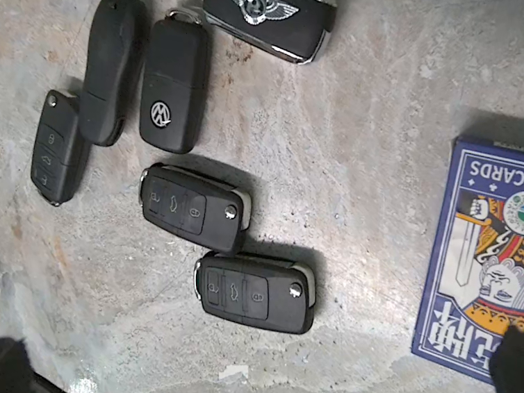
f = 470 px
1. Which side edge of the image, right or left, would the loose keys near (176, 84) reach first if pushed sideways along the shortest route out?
left
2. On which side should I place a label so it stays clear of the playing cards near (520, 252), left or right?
left
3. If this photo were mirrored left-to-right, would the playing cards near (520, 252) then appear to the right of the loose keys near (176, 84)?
no
